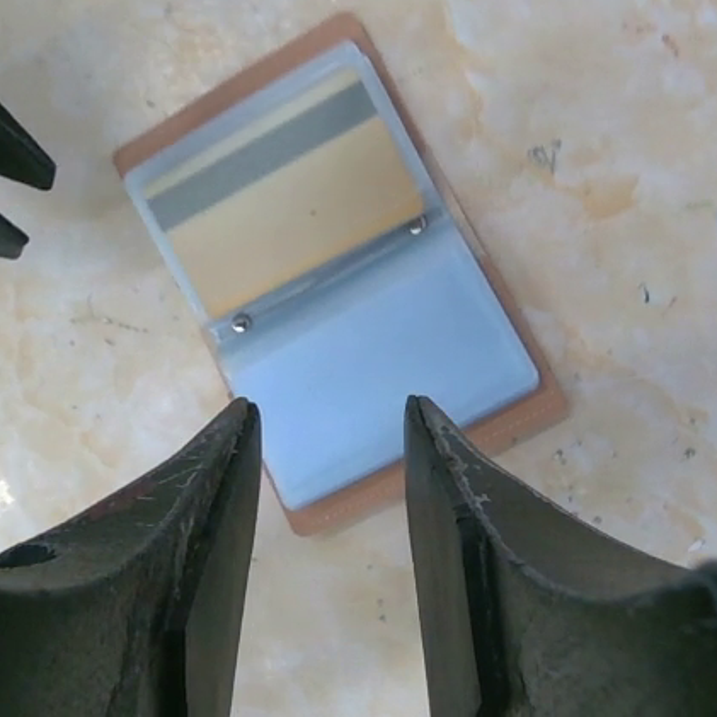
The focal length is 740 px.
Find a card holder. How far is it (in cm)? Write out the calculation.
Location: (343, 290)
Opposite edges: (208, 340), (458, 212)
Size in the image = √((458 - 208)² + (340 - 212)²) = 281 px
Actual size ≈ 10.0 cm
Distance = focal length · actual size / size in the image = 740 · 10.0 / 281 = 26.3 cm
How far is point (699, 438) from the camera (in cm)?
24.0
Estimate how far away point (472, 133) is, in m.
0.257
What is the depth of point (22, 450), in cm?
28.8
